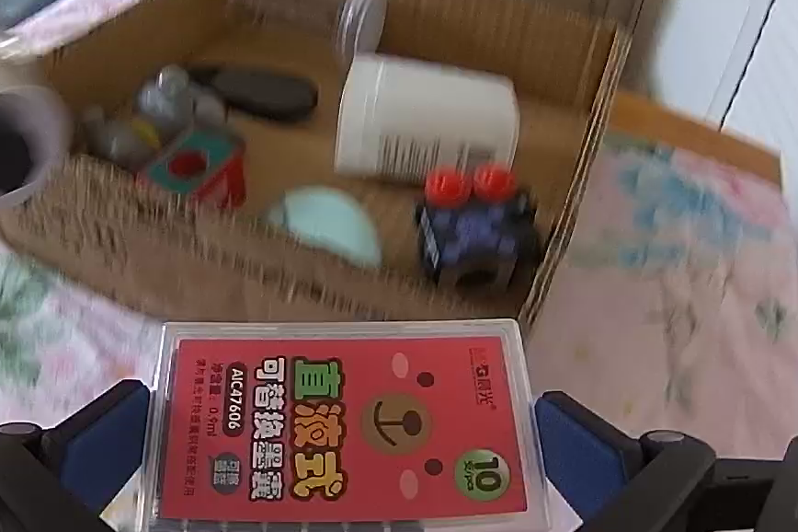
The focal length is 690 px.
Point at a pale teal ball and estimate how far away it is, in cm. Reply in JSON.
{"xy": [324, 217], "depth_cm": 27.3}
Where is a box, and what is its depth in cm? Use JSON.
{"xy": [165, 255], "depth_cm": 25.0}
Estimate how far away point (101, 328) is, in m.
0.285
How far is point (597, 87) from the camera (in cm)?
38.8
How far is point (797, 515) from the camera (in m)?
0.062
